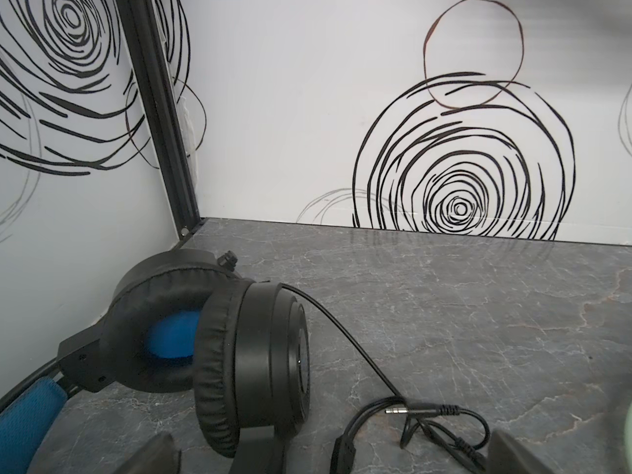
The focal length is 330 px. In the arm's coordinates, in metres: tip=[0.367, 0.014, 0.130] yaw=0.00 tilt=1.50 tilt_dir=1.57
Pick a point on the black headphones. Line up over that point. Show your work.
Black headphones: at (200, 329)
Spot straight below the gripper: below the picture
Gap right in the picture ~ -0.070 m
Gap up in the picture ~ 0.081 m
Picture right, in the arm's axes = (cos(yaw), sin(yaw)) = (cos(0.00), sin(0.00)) = (1.000, 0.000)
Picture up, in the arm's axes = (-sin(yaw), cos(yaw)) = (0.000, 1.000)
Move = gap right * picture right + gap up * picture up = -0.070 * (1.000, 0.000) + 0.081 * (0.000, 1.000) = (-0.070, 0.081) m
Goal = tip + move = (0.367, 0.014) + (-0.070, 0.081) = (0.297, 0.095) m
Length of the move = sqrt((-0.070)**2 + 0.081**2) = 0.107 m
Lined up already (within 0.02 m)? 0.107 >= 0.02, so no
